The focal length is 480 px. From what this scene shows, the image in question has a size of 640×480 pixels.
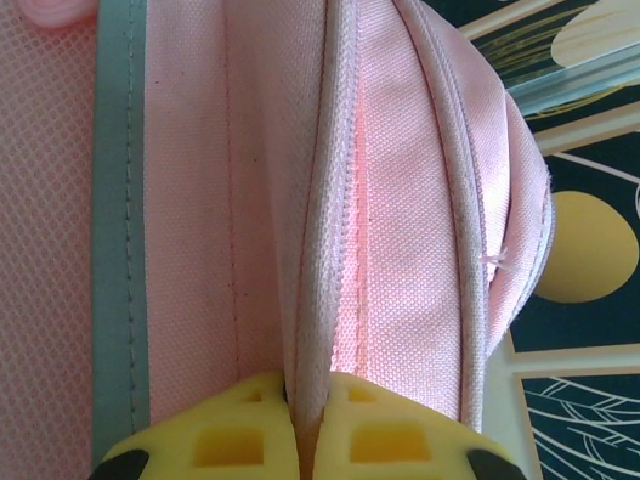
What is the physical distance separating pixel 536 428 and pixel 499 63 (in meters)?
0.572

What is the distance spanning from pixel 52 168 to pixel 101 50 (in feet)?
0.085

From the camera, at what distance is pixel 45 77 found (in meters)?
0.094

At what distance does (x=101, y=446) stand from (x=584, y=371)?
0.830 meters

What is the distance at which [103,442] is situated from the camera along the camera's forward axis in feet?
0.279

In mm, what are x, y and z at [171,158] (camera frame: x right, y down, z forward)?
(-30, -17, 96)

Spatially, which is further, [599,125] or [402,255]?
[599,125]

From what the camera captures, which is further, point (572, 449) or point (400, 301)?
point (572, 449)

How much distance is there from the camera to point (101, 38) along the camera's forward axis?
9.4cm

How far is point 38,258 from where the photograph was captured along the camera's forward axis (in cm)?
9.0

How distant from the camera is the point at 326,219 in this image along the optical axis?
7.7 centimetres

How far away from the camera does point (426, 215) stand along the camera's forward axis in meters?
0.113

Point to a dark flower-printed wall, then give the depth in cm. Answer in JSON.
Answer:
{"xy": [599, 329], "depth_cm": 75.8}

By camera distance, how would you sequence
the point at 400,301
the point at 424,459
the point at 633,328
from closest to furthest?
the point at 424,459
the point at 400,301
the point at 633,328

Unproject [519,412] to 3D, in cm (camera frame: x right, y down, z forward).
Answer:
(32.4, 28.0, 80.7)

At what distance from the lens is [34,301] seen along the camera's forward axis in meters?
0.089

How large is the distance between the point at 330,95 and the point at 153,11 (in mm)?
47

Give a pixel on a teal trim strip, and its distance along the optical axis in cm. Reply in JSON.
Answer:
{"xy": [123, 171], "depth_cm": 9.2}

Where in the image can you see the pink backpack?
(405, 171)

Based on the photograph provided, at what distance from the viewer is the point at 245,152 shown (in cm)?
9.6
